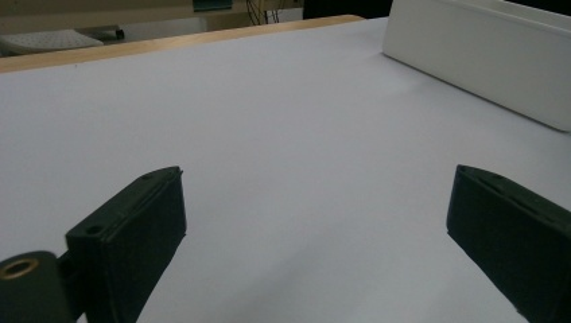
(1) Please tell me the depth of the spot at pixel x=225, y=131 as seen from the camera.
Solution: 10.1 inches
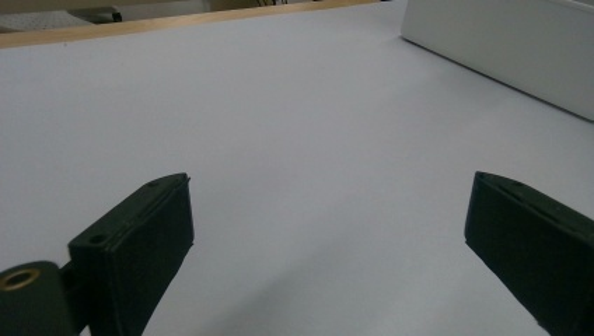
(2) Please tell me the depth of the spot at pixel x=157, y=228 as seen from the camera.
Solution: 2.9 inches
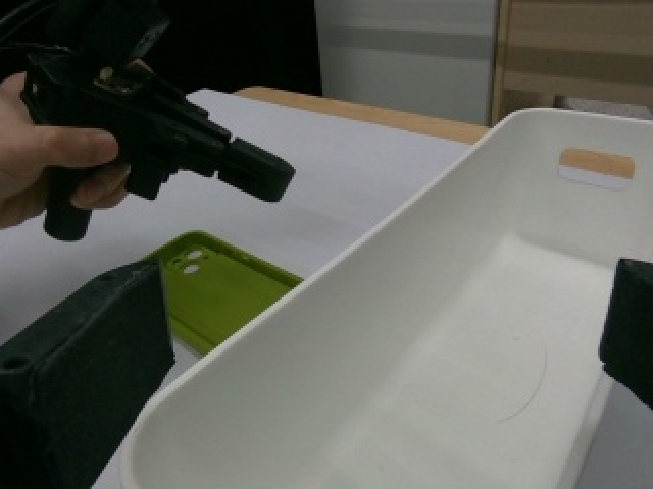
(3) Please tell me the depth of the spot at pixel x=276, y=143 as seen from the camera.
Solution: 20.2 inches
